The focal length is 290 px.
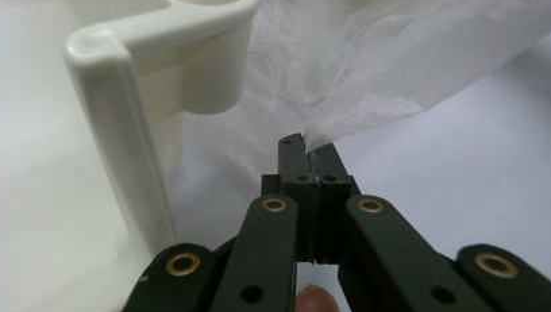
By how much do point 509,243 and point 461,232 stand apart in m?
0.02

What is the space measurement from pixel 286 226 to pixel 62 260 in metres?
0.08

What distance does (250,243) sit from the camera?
0.06m

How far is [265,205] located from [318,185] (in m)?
0.02

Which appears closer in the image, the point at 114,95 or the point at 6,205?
the point at 114,95

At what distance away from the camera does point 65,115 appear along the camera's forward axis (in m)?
0.12

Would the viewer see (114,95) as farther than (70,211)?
No

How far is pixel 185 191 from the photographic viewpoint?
0.12m

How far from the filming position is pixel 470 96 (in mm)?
180

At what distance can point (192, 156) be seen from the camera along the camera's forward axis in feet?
0.43

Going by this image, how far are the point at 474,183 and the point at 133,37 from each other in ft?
0.52

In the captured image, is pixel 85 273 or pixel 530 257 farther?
pixel 530 257

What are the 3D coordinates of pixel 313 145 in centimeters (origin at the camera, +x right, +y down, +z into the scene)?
(1.4, -0.4, 10.8)

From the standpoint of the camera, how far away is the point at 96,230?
10.1 cm

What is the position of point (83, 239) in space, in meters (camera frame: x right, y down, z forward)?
(-0.066, 0.029, 0.099)

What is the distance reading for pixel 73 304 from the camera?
0.289ft

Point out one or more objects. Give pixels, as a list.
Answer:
- film (393, 68)

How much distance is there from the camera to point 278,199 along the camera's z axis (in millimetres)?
78
